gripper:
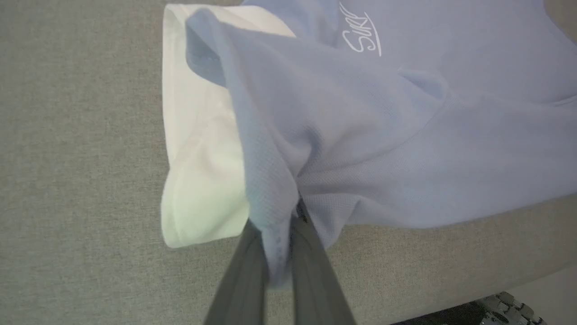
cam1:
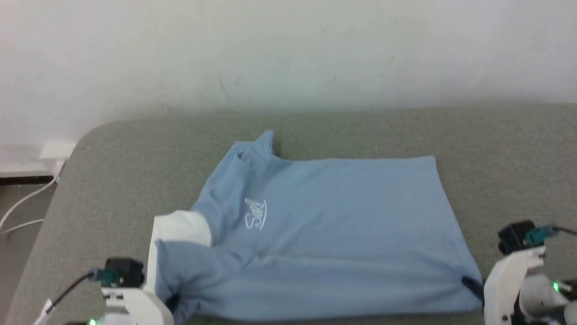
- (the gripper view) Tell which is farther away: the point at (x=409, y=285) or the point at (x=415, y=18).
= point at (x=415, y=18)
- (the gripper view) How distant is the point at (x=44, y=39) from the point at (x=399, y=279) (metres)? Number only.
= 0.364
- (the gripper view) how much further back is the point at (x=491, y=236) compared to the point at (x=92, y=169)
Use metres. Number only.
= 0.042
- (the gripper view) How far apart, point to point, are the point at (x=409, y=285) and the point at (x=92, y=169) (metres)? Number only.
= 0.263
